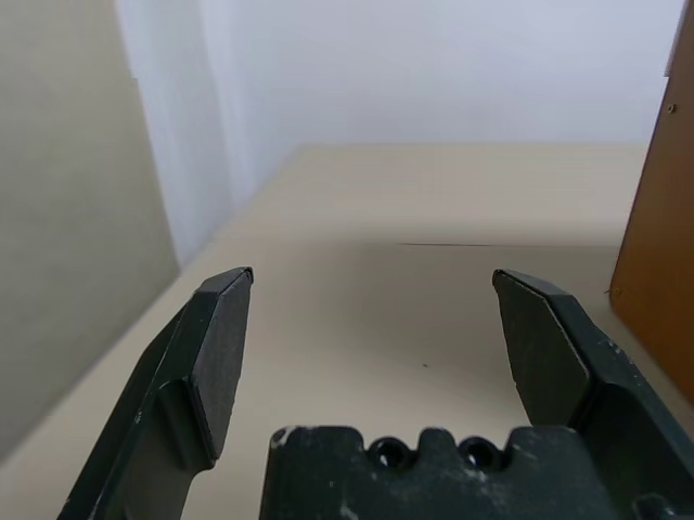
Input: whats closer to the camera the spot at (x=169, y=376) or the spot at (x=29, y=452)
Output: The spot at (x=169, y=376)
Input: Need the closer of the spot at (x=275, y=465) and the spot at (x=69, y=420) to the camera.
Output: The spot at (x=275, y=465)
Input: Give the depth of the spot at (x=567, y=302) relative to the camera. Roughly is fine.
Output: 3 inches
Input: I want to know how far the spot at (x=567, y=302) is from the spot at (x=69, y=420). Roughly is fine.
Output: 10 inches
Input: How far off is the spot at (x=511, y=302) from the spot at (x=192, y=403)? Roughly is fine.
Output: 3 inches
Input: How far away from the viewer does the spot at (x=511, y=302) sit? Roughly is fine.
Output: 4 inches
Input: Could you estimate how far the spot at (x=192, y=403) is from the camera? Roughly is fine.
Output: 3 inches
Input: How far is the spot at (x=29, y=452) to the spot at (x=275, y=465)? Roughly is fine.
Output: 9 inches
